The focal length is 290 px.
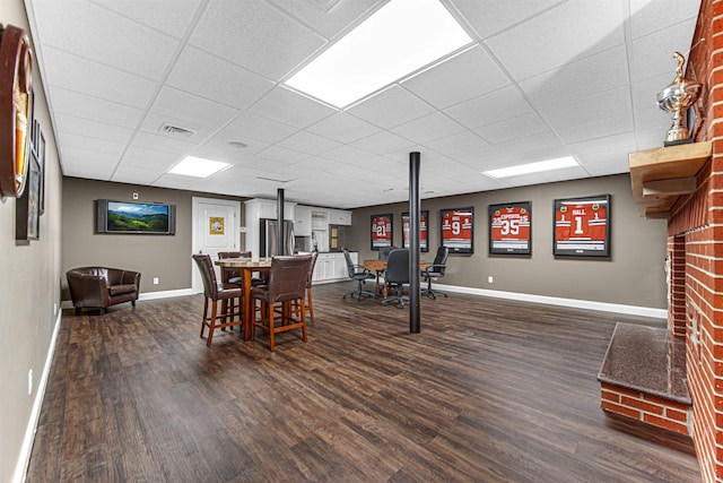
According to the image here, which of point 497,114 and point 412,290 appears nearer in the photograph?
point 497,114

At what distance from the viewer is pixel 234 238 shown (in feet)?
24.0

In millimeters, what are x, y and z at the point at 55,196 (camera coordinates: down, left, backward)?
(-589, 3981, -3812)

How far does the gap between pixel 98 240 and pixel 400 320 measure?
5.79 m

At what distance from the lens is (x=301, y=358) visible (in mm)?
2928

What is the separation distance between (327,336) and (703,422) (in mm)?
3023

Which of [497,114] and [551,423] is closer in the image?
[551,423]

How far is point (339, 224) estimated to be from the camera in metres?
9.57

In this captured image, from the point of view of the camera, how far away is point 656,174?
152cm

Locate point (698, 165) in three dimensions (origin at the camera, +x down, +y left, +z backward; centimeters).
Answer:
(-34, -153, -132)

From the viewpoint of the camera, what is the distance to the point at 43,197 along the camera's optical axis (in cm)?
214

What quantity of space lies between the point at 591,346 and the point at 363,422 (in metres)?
2.88

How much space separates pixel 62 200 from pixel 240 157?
381 centimetres

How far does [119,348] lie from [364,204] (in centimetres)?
657

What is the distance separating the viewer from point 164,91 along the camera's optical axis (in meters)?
2.29

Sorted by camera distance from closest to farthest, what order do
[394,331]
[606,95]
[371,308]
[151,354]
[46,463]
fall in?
[46,463] < [606,95] < [151,354] < [394,331] < [371,308]

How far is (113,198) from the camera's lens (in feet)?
18.6

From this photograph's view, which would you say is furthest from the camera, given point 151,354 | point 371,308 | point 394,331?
point 371,308

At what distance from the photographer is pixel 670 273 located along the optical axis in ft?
9.88

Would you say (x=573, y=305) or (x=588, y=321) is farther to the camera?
(x=573, y=305)

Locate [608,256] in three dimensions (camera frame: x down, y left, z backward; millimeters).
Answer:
(252, -4234, -5020)

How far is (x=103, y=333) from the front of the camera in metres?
3.71

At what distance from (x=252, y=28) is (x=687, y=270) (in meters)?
3.27
